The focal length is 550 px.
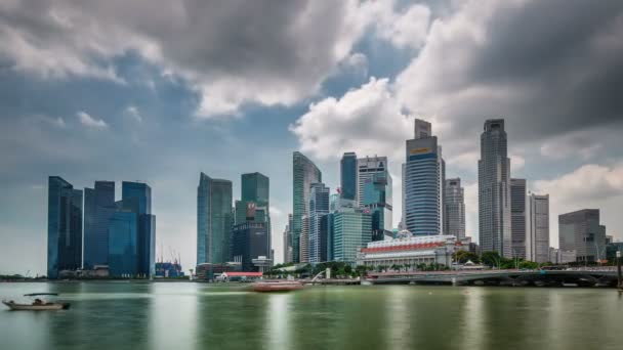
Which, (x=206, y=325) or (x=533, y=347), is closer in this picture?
(x=533, y=347)

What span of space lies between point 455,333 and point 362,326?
41.6 ft

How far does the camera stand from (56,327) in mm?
74625

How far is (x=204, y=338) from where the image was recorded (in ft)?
208

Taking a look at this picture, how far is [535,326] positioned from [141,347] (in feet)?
158

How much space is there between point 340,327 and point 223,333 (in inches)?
587

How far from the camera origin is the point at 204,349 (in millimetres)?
55375

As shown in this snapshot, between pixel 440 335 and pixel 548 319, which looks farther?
pixel 548 319

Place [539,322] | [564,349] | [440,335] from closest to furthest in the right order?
1. [564,349]
2. [440,335]
3. [539,322]

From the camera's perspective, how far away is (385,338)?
2408 inches

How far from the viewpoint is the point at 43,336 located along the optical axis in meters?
67.1

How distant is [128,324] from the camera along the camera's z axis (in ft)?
256

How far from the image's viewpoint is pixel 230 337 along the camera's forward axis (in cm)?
6384

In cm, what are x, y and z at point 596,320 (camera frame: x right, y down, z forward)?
(3984, 2038, 7681)

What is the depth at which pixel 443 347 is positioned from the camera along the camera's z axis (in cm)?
5444

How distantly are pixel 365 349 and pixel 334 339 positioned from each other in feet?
24.5

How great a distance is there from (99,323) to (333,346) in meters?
40.5

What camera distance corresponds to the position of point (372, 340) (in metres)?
59.8

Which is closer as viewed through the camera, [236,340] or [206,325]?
[236,340]

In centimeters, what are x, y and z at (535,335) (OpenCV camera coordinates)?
(2566, 1838, 6306)

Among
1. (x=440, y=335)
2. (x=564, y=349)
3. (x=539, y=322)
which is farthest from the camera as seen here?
(x=539, y=322)

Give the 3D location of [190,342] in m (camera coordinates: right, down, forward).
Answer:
(-13.47, 18.58, 61.03)

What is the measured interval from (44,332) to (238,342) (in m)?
28.7
